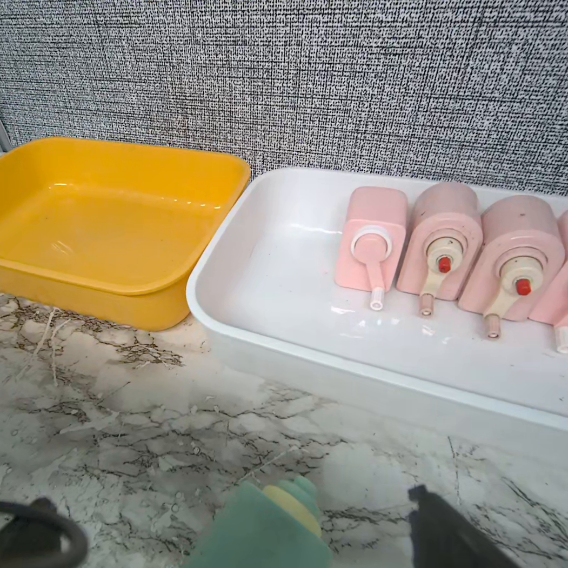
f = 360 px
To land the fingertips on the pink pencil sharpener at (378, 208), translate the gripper 13 cm to the right, 2 cm up and 28 cm forward.
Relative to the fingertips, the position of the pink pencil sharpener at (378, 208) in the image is higher.
